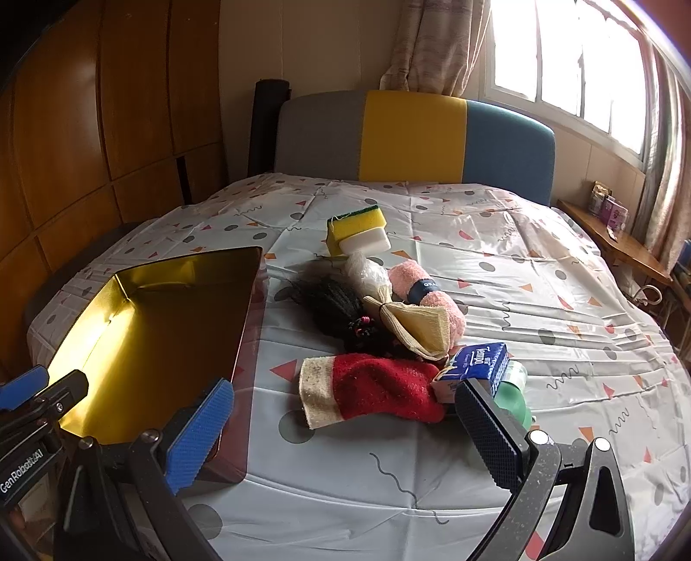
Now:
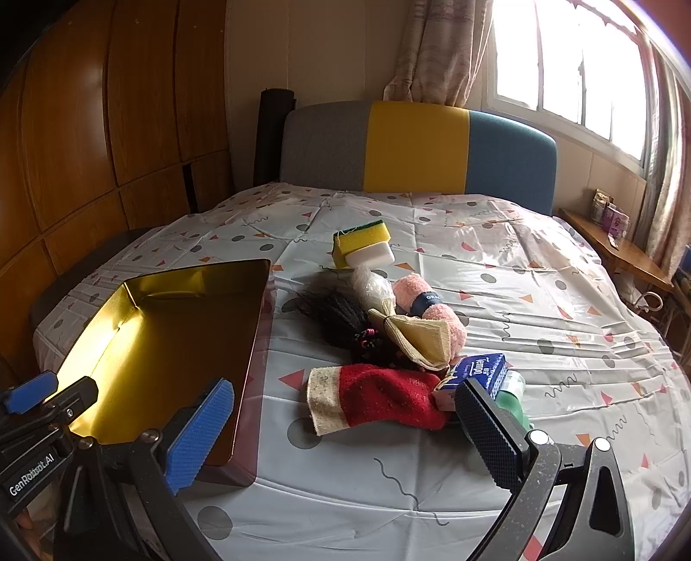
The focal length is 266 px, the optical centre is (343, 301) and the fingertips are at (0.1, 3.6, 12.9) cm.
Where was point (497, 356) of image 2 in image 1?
[498, 345]
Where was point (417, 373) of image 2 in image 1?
[415, 363]
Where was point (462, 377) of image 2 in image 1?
[462, 368]
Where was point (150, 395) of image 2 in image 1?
[140, 389]
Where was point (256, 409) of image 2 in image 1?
[245, 401]
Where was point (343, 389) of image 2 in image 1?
[336, 379]
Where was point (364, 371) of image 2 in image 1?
[358, 361]
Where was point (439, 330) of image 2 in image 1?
[438, 318]
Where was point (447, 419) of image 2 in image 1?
[445, 411]
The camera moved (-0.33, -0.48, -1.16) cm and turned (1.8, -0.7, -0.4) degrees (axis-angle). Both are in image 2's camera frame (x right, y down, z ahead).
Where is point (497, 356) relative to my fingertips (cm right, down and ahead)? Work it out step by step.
In image 1: (498, 345)
Lens distortion: too large to triangulate
Depth ≈ 22.0 cm
Right of the camera ≈ 14.7 cm
Down from the camera ≈ 5.2 cm
Offset = (right, down, depth) - fingertips = (14.7, 5.2, 22.0) - (0.1, 3.6, 12.9) = (14.6, 1.6, 9.1) cm
Between the fingers? no
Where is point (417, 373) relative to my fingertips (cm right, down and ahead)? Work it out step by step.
In image 1: (415, 363)
Lens distortion: small
Corrected for the turn = (415, 363) rotated by (-1.8, 0.7, 0.4) degrees = (419, 373)
Disparity in x = 419 - 417 = 2 px, too small to triangulate
Depth ≈ 22.4 cm
Right of the camera ≈ 6.6 cm
Down from the camera ≈ 6.4 cm
Offset = (right, down, depth) - fingertips = (6.6, 6.4, 22.4) - (0.1, 3.6, 12.9) = (6.5, 2.8, 9.5) cm
Between the fingers? no
